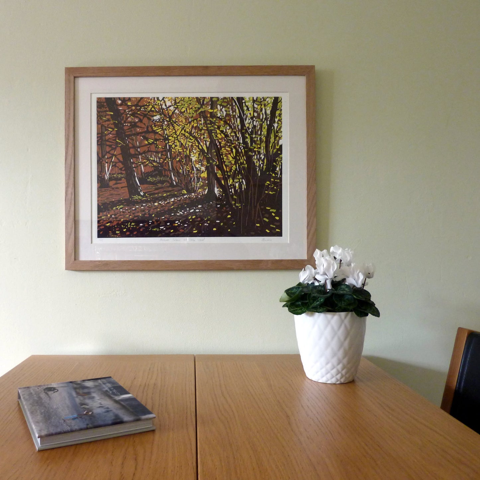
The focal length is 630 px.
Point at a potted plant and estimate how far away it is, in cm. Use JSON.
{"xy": [332, 314], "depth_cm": 123.5}
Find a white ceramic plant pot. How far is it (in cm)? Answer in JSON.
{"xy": [331, 345], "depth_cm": 123.9}
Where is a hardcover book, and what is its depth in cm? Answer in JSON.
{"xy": [81, 412], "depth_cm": 104.7}
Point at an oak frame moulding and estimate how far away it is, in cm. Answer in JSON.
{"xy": [195, 151], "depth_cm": 147.6}
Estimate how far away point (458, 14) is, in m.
1.499
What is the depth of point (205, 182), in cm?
147.7
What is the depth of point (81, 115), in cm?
147.4
